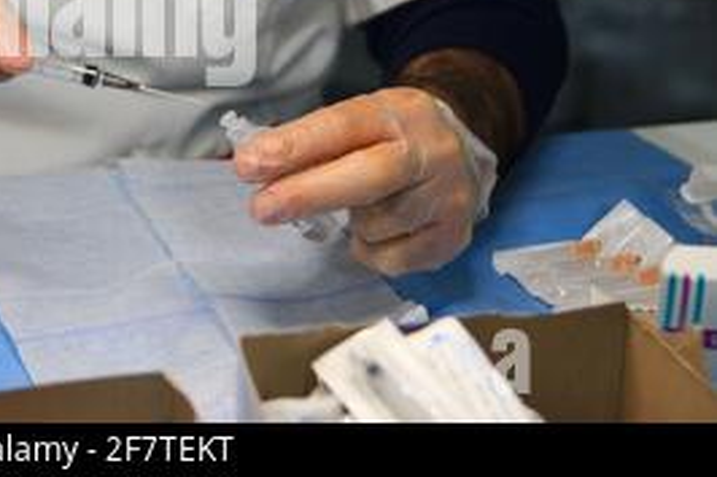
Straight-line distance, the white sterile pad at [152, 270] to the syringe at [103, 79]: 10 centimetres.
